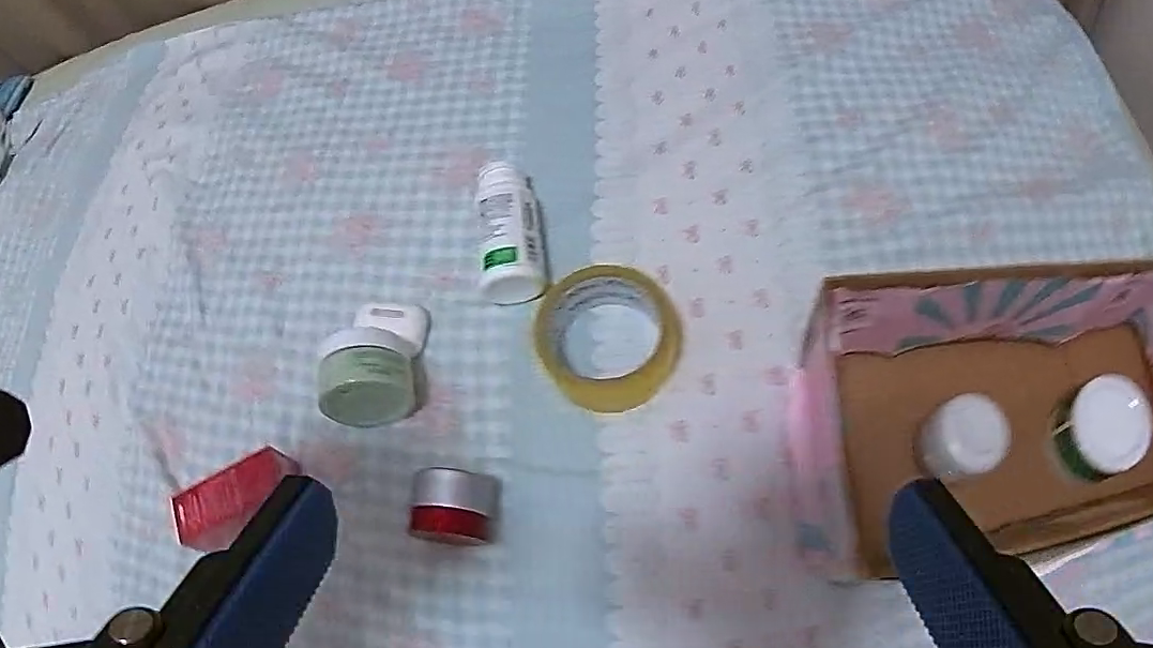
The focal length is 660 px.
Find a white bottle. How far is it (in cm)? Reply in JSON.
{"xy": [513, 246], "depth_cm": 44.7}
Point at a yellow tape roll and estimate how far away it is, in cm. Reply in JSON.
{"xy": [606, 352], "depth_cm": 45.0}
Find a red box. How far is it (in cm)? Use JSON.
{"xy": [225, 496], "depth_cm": 38.4}
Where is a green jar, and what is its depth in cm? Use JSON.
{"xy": [368, 376], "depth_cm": 40.1}
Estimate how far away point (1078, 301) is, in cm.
35.8
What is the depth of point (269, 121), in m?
0.585
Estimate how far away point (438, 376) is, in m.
0.450
